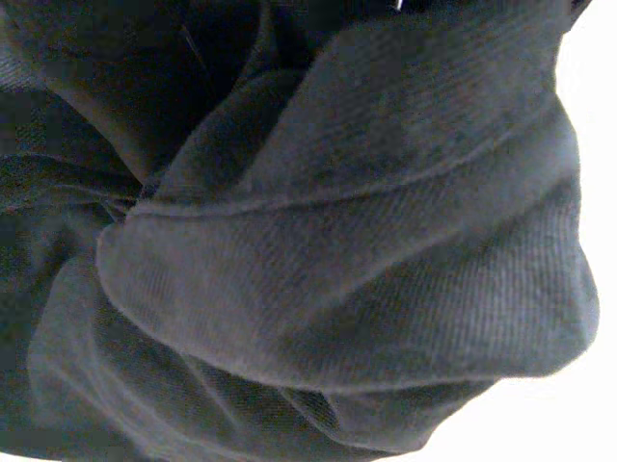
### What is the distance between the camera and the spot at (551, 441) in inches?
19.5 inches

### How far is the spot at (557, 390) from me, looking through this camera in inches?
19.9 inches

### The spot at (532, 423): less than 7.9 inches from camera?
No

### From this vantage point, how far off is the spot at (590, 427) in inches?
19.8 inches

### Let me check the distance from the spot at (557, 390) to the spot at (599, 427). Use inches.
2.7 inches

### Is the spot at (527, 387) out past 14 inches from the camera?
Yes

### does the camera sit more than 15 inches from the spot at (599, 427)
Yes

